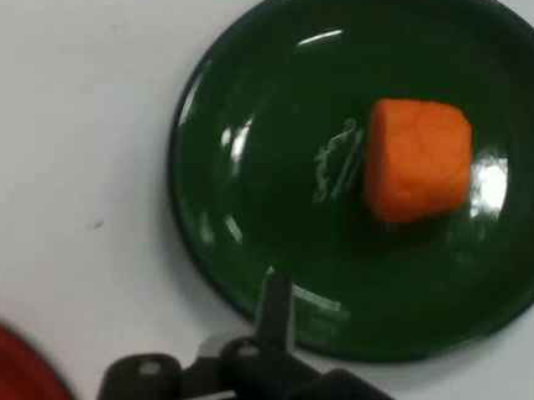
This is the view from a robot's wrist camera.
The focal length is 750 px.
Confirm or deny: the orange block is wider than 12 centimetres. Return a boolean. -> false
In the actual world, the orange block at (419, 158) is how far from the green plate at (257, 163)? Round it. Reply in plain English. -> Roughly 10 centimetres in a straight line.
